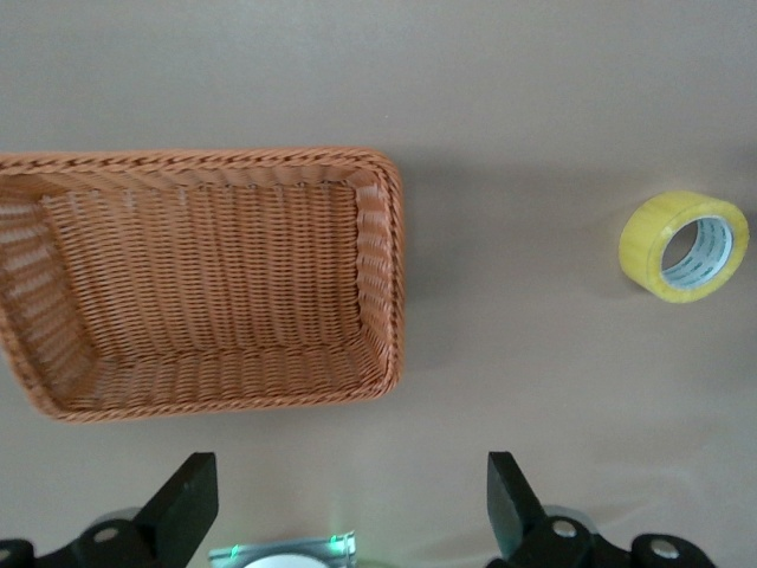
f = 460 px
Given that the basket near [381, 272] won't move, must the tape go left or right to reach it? left
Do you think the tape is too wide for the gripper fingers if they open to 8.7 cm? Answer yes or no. Yes.
